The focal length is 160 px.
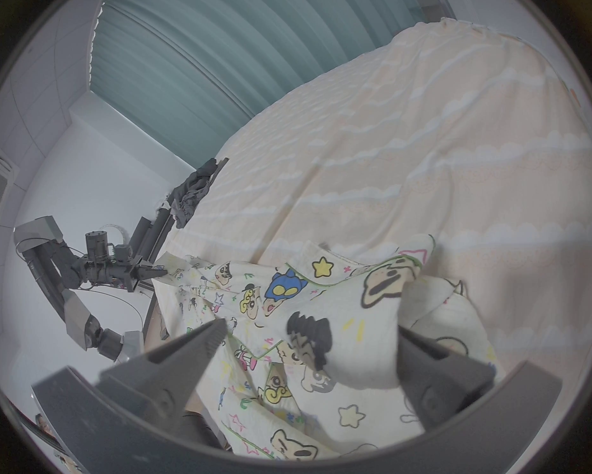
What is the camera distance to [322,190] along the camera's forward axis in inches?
9.33

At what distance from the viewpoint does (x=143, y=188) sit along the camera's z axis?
1.836m

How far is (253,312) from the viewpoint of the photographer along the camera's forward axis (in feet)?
0.603

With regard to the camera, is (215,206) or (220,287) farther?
(215,206)

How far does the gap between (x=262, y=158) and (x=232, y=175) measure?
19.1 centimetres

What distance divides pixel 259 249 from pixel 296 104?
711 millimetres

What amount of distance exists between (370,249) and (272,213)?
188 millimetres

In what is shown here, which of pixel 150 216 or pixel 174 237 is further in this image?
pixel 150 216

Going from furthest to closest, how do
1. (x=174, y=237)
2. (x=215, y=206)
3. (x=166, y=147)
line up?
(x=166, y=147)
(x=174, y=237)
(x=215, y=206)

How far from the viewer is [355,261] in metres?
0.156

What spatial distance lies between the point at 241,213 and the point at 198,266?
0.557 feet

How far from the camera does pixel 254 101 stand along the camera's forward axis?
123.4cm

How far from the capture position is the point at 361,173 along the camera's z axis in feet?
0.667

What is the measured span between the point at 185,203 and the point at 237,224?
61.9cm

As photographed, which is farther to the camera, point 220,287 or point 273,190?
point 273,190

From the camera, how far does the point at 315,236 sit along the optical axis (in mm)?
204

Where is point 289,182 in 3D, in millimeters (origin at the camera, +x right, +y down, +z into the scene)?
(-12, -102, 303)

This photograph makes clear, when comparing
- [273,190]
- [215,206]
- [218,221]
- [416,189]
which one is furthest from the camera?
[215,206]

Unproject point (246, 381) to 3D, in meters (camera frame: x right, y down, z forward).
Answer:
(-0.057, 0.169, 0.150)

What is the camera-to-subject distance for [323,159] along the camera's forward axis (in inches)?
10.57

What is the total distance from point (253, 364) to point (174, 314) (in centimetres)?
38.0

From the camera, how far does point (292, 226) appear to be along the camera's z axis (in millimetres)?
241

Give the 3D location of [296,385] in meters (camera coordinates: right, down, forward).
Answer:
(0.001, 0.143, 0.125)
